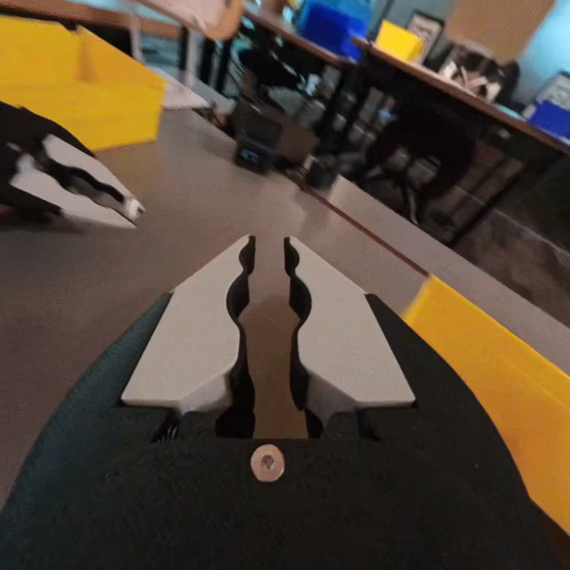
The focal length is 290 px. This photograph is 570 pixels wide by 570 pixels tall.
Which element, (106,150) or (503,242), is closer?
(106,150)

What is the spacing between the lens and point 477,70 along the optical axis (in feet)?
5.00

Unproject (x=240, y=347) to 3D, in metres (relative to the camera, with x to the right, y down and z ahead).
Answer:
(-0.012, 0.016, 0.078)

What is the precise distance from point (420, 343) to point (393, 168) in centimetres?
274.0

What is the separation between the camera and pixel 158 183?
0.43 metres

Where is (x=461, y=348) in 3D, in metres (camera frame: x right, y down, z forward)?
(0.205, 0.072, 0.356)

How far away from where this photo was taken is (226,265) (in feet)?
0.36

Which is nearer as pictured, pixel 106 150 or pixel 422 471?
pixel 422 471

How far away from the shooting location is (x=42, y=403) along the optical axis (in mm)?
216

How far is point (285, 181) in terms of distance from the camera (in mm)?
593

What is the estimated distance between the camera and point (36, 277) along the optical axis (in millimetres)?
272

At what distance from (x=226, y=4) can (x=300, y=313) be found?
2.386 ft

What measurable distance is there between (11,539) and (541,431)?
17.82 inches

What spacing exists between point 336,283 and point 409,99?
69.76 inches

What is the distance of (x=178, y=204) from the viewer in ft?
1.38

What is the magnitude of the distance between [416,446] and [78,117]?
50.8cm

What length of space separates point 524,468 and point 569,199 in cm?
395.1

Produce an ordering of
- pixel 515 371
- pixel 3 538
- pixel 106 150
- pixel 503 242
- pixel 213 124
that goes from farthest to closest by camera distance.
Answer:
pixel 503 242, pixel 213 124, pixel 106 150, pixel 515 371, pixel 3 538

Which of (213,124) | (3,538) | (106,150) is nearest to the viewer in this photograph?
(3,538)

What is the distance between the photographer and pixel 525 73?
2673mm

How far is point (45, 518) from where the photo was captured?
48 millimetres

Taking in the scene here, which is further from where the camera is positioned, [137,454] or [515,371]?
[515,371]

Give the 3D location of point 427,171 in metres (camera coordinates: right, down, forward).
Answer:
(1.393, -1.141, 2.847)
